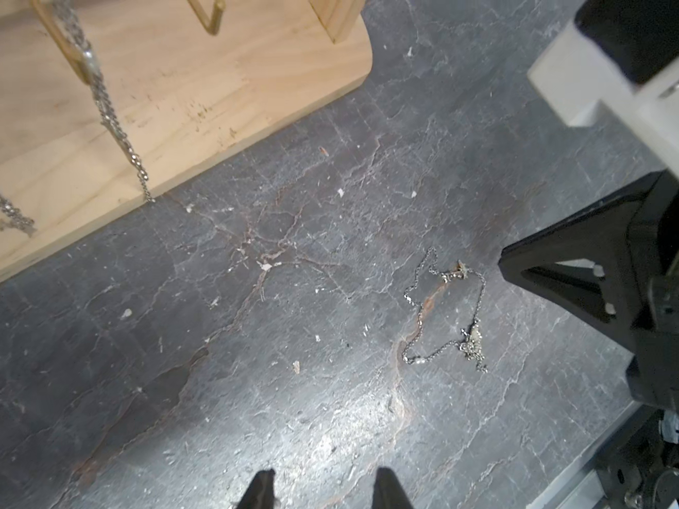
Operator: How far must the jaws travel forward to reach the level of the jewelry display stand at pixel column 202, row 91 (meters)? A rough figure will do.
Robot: The jewelry display stand at pixel column 202, row 91 lies ahead of the gripper tips, along the gripper axis, by 0.14 meters.
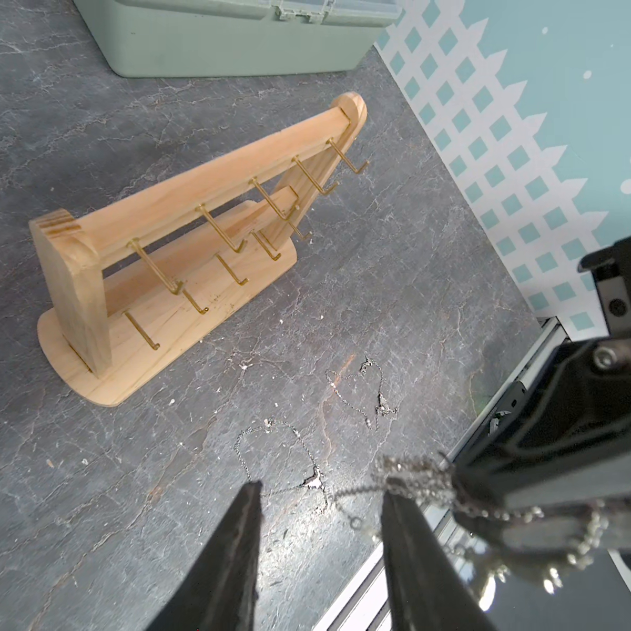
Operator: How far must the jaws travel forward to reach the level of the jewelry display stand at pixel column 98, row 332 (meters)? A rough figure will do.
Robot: The jewelry display stand at pixel column 98, row 332 lies ahead of the gripper tips, along the gripper axis, by 0.11 meters.
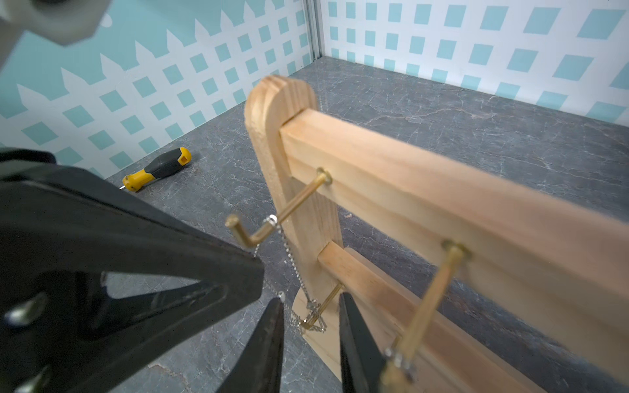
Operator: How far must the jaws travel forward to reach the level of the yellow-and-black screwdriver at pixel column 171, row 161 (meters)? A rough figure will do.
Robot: The yellow-and-black screwdriver at pixel column 171, row 161 lies ahead of the gripper tips, along the gripper axis, by 0.28 meters.
